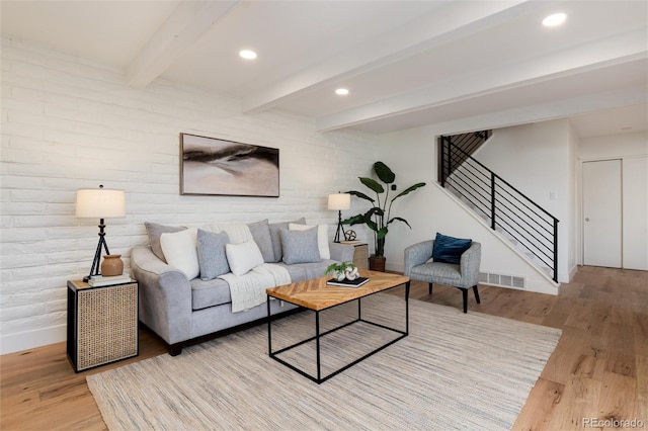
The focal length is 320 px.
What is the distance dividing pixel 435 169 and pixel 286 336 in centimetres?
377

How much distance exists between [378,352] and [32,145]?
10.6 feet

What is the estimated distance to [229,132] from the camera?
3.87m

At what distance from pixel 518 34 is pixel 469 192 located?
359 centimetres

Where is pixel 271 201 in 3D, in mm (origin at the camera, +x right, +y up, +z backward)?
(-697, 183, -4312)

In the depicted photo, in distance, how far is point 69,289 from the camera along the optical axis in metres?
2.47

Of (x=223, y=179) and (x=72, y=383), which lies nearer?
(x=72, y=383)

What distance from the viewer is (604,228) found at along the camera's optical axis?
584cm

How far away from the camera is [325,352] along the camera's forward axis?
250 centimetres

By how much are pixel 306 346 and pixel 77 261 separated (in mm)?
2132

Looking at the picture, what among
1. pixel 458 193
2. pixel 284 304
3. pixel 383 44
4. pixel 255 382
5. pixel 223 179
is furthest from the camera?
pixel 458 193

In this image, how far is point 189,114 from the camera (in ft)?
11.6

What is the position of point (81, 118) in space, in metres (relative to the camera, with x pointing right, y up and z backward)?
(-2.14, 0.85, -2.84)

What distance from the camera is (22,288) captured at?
259 centimetres

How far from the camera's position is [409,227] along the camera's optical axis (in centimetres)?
555

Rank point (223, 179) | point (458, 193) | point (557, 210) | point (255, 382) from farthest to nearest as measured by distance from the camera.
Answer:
point (458, 193) > point (557, 210) > point (223, 179) > point (255, 382)

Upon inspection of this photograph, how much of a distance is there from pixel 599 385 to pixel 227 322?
8.69ft

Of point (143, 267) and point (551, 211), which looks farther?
point (551, 211)

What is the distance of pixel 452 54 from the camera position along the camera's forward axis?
9.22 feet

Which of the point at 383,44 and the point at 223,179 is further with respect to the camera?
the point at 223,179

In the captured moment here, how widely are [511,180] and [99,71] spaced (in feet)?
18.9

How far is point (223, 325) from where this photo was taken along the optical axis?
2713 mm

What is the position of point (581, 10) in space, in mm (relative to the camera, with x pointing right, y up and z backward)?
(1746, 1389, -2186)
